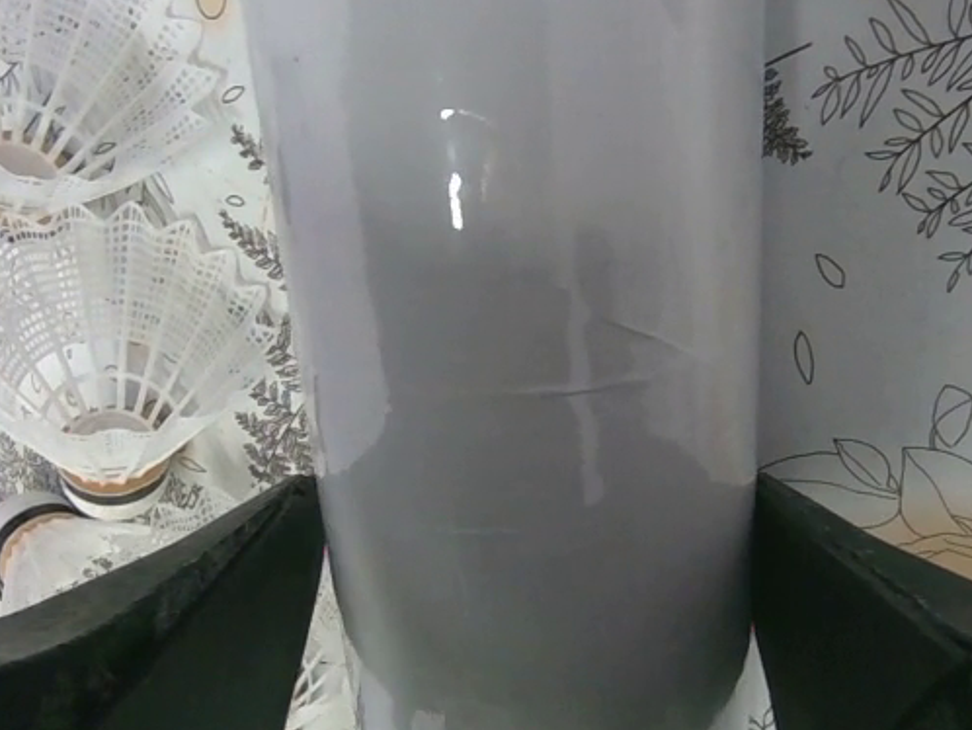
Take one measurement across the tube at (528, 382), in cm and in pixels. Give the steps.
Actual size ≈ 6.4 cm
Edge pixels: (307, 382), (756, 382)
Size in the image = 756 - 307 = 449 px
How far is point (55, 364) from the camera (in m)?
0.239
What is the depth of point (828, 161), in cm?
12.9
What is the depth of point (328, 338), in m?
0.110
